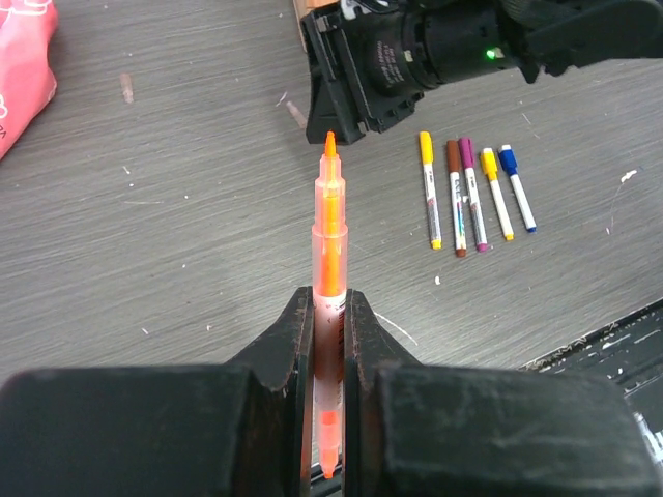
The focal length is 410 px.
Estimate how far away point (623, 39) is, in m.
0.189
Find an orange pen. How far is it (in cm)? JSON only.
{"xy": [329, 230], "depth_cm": 10.8}
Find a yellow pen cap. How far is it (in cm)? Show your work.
Pixel: (489, 166)
Edge pixels: (485, 148), (492, 179)
Apparent size = √((492 - 485)² + (179 - 148)²) = 32 px
Actual size ≈ 3.8 cm
Distance from the camera = focal length · actual size / apparent size = 410 · 3.8 / 32 = 48.7 cm
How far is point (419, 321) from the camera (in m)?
0.417
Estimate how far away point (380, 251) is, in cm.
43.3
